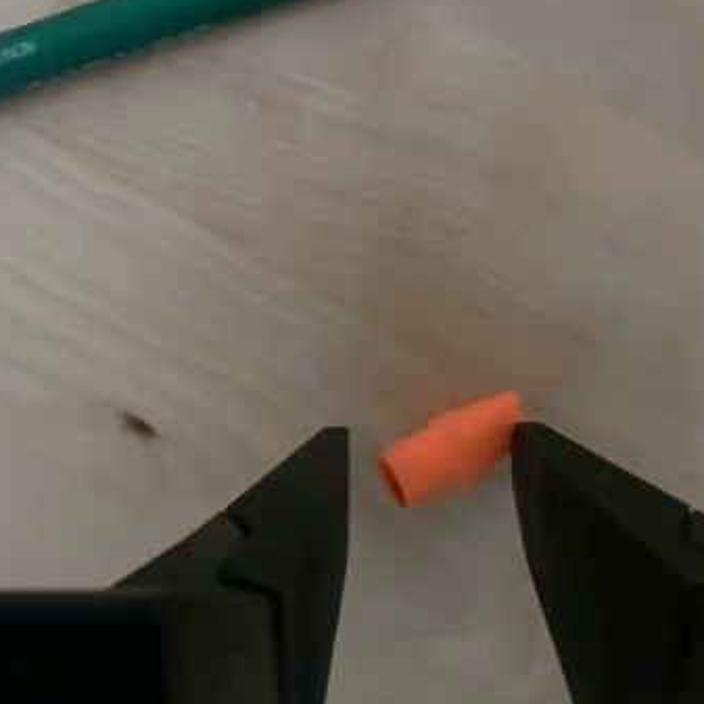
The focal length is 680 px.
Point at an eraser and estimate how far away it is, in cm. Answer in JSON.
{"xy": [450, 452], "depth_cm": 10.6}
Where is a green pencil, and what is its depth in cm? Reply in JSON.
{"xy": [111, 34], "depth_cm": 9.8}
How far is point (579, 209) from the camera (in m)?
0.105
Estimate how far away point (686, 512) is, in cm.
7.4
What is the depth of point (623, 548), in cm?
7.0
